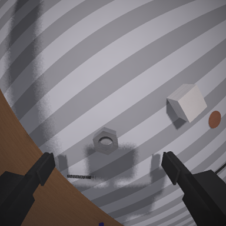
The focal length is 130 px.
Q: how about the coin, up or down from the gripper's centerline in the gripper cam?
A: up
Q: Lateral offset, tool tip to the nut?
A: left: 0.2 inches
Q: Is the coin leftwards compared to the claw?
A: no
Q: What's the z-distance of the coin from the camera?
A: about 5.4 inches
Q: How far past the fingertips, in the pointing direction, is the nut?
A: about 1.1 inches
